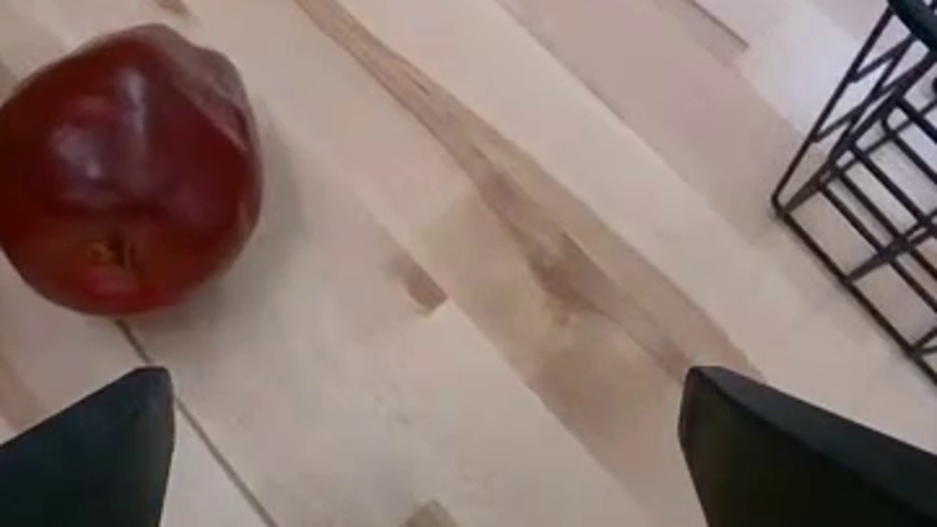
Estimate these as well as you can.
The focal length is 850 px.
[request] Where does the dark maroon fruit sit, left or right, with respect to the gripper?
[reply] For the dark maroon fruit, it's left.
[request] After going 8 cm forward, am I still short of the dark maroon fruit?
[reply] yes
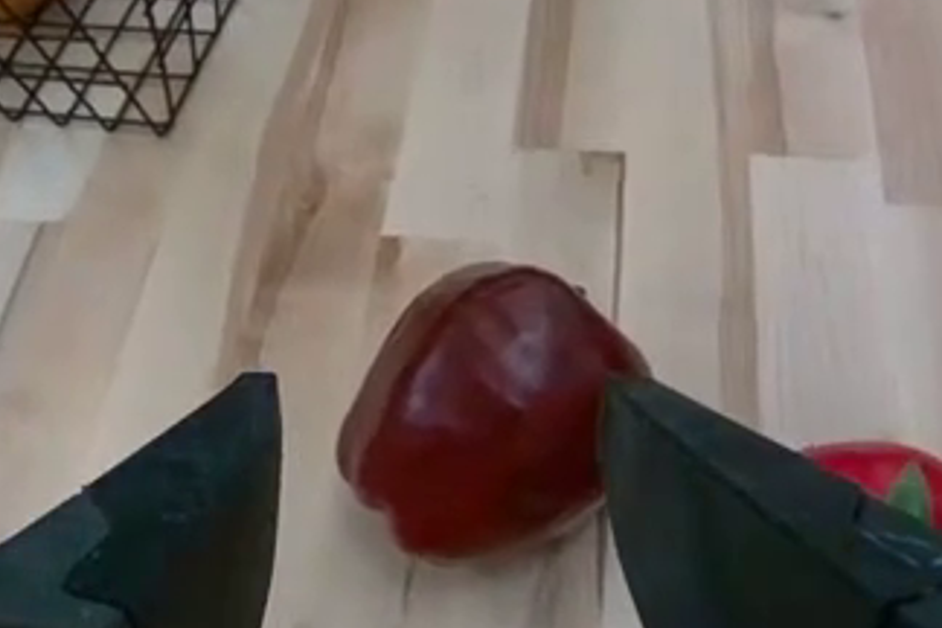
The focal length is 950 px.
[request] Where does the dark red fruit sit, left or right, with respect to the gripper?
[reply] For the dark red fruit, it's right.
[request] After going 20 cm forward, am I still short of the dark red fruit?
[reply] no
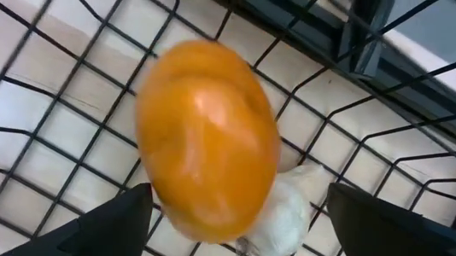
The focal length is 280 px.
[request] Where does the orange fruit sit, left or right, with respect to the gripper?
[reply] For the orange fruit, it's left.
